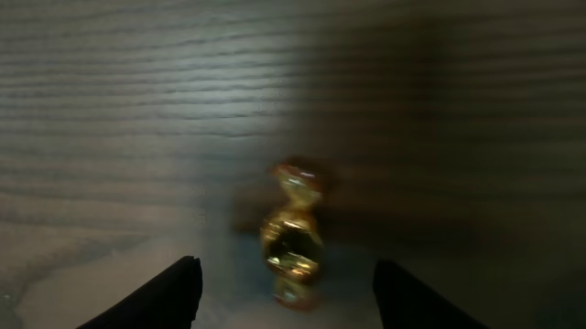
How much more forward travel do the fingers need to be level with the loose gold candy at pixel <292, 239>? 0.008 m
